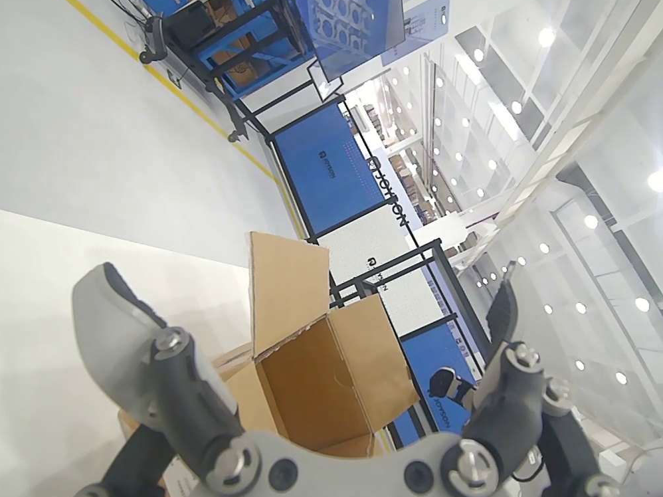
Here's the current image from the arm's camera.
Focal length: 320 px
Would the blue sign at (327, 169) make it through a 2 metres-wide passage? Yes.
